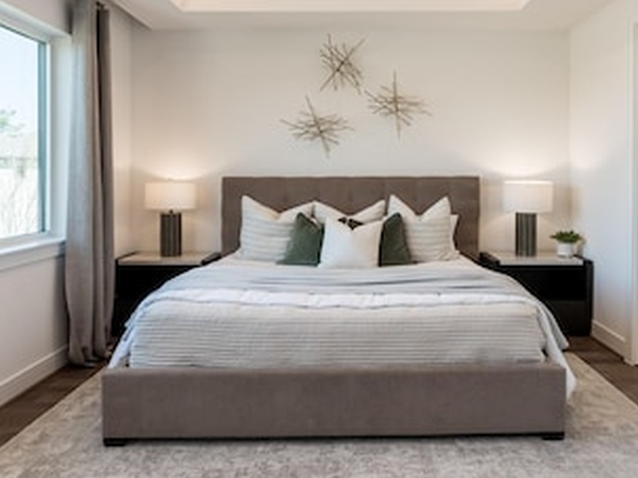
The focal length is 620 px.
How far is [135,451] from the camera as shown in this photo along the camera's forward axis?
9.69 ft

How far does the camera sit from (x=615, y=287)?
4322 millimetres

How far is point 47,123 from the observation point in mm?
4172

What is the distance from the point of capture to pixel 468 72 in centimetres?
508

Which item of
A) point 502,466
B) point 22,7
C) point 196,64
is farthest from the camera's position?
point 196,64

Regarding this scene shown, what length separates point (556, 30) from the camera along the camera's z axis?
16.4 ft

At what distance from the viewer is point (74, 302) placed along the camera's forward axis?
4159 millimetres

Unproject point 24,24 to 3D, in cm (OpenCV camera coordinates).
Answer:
(-181, -134, 380)

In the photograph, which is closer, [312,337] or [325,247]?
[312,337]

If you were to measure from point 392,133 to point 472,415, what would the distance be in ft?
9.20

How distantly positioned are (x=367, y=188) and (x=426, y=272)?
1.51 metres

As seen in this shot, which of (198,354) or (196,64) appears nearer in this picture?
(198,354)

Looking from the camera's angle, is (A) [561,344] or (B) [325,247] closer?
(A) [561,344]

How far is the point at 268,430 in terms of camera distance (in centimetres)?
297

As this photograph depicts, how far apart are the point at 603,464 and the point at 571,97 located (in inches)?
130

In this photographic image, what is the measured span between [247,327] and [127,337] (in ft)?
2.04

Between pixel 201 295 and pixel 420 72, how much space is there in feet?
9.69

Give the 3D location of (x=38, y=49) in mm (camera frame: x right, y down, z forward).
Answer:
(-1847, -1269, 4094)

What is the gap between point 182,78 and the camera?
5210 mm

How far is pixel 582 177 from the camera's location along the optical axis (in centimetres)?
487

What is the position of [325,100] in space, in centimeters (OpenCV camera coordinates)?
(6, -119, 515)

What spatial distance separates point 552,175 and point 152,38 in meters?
3.62

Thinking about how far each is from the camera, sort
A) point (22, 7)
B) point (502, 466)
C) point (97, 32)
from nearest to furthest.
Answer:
point (502, 466) → point (22, 7) → point (97, 32)
